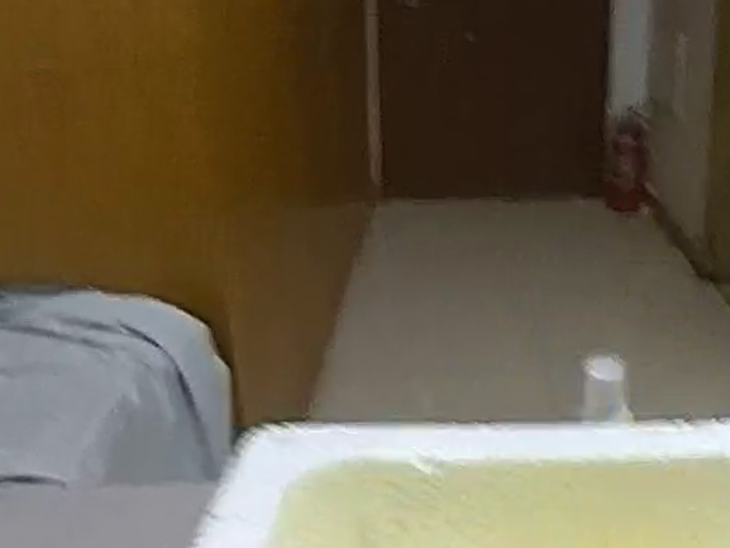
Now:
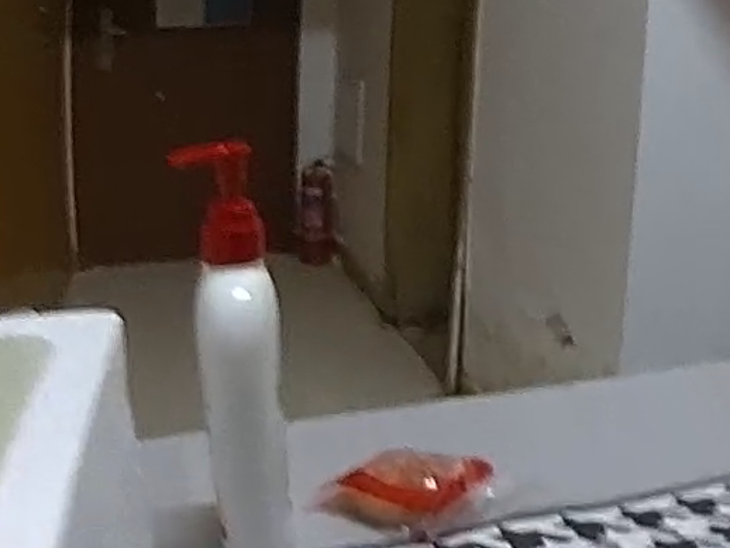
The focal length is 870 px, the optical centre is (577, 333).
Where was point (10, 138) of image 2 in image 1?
[325, 76]
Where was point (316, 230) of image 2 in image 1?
[627, 178]
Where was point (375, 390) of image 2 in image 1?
[701, 352]
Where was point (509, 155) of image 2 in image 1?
out of view
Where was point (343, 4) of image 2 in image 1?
out of view
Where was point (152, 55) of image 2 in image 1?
out of view
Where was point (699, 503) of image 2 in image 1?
out of view
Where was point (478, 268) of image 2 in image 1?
out of view
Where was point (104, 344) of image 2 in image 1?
out of view
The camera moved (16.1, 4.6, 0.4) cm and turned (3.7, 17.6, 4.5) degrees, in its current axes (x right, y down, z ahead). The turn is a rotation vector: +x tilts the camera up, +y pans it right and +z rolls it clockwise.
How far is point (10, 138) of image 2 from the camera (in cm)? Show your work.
Match in image 1: (325, 76)
Lens distortion: too large to triangulate
Depth by eye ≈ 209.6 cm
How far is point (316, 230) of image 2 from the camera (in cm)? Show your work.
Match in image 1: (627, 178)
Lens distortion: too large to triangulate
Depth by eye ≈ 366.6 cm
